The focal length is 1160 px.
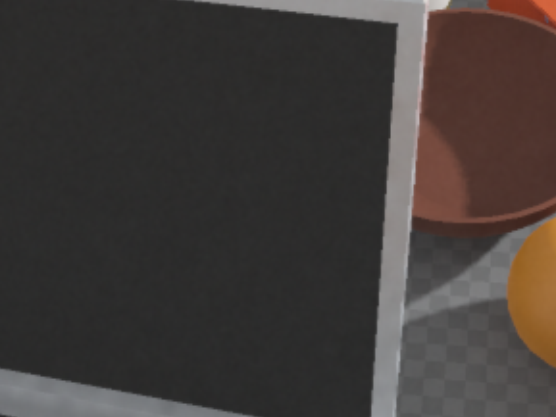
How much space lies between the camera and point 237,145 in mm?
441

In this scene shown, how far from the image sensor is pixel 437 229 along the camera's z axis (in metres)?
0.534

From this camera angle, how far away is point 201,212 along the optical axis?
0.459m

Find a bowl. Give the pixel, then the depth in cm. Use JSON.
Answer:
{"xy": [505, 123], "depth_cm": 61.8}

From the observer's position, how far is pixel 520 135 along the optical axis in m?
0.611

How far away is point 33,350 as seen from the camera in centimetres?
51.7

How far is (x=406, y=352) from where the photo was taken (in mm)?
537

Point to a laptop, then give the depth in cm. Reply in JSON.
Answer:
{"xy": [8, 321], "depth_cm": 51.4}
